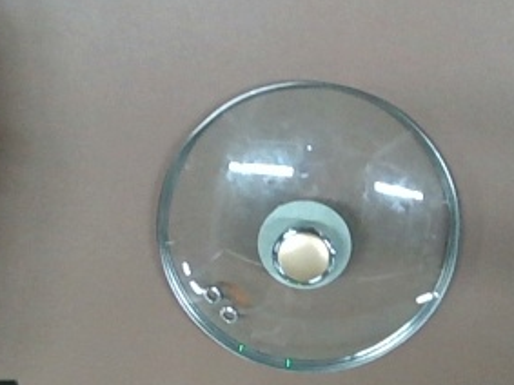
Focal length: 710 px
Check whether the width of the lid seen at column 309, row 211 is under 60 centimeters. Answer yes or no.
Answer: yes
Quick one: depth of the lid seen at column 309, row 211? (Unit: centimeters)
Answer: 53.1 centimeters
